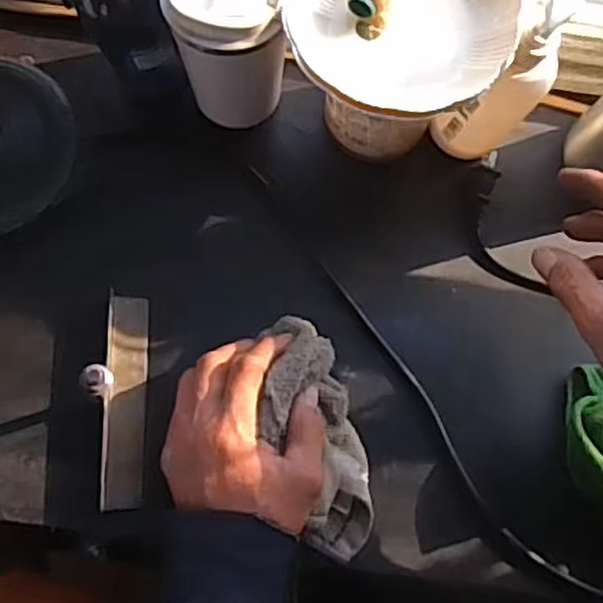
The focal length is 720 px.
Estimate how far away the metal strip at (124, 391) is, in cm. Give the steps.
Endpoints: (129, 297), (119, 512)
Actual span: about 14.9 cm
Span in the image = sqrt((129 - 119)^2 + (512 - 297)^2) = 215 px
Depth = focal length * actual span / span in the image = 720 * 14.9 / 215 = 49.9 cm
